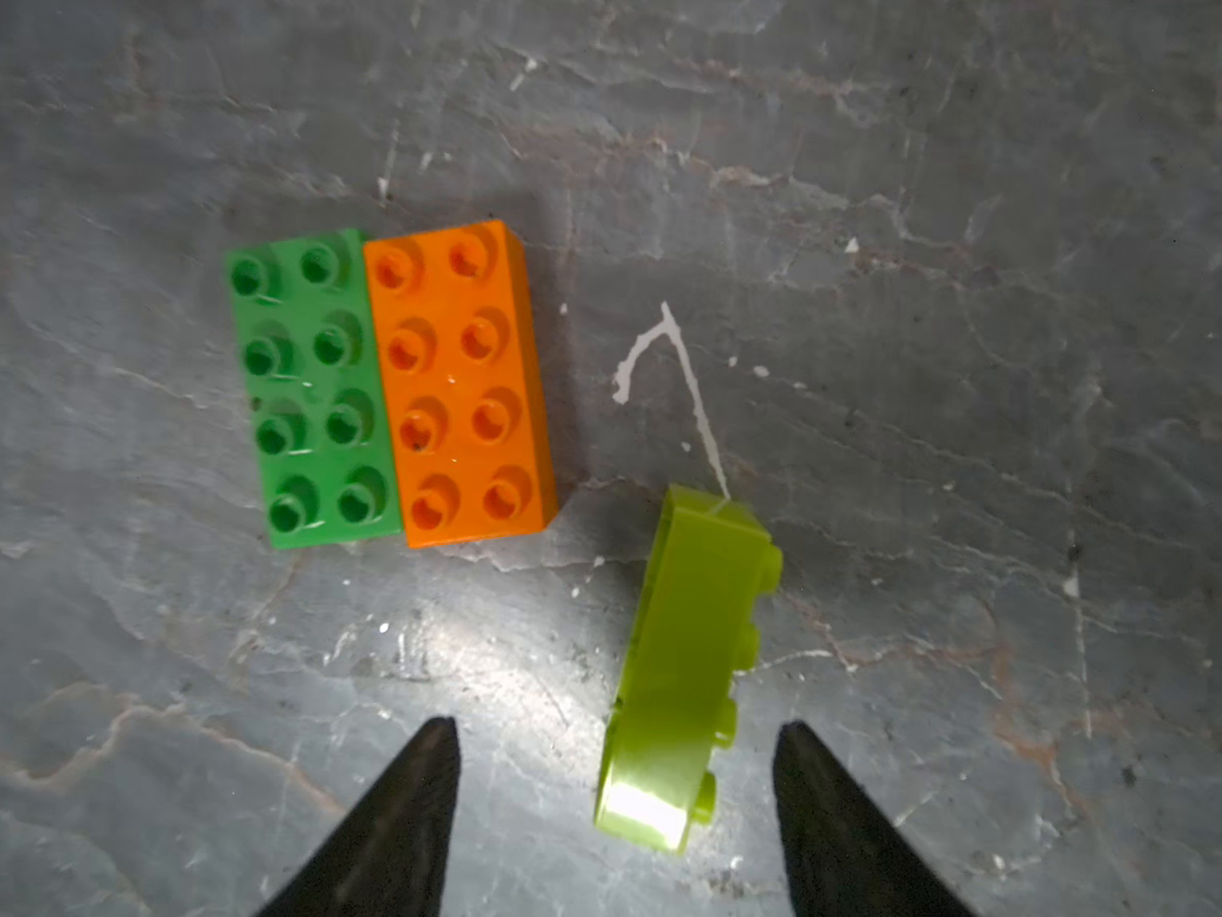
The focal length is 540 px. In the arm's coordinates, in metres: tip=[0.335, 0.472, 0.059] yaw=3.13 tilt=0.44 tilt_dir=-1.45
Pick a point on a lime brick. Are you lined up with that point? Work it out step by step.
Lime brick: pixel (690, 648)
Where the gripper would land: (632, 713)
Error right in the picture ≈ 0.011 m
Error up in the picture ≈ 0.012 m
Picture right, in the arm's axes = (cos(yaw), sin(yaw)) = (cos(3.13), sin(3.13)) = (-1.000, 0.012)
Picture up, in the arm's axes = (-sin(yaw), cos(yaw)) = (-0.012, -1.000)
Move = error right · picture right + error up · picture up = 0.011 · (-1.000, 0.012) + 0.012 · (-0.012, -1.000) = (-0.011, -0.012) m
New position = tip + move = (0.335, 0.472) + (-0.011, -0.012) = (0.324, 0.460) m
Length of the move = √((-0.011)² + (-0.012)²) = 0.016 m
Lined up (within 0.02 m)? 0.016 < 0.02, so yes
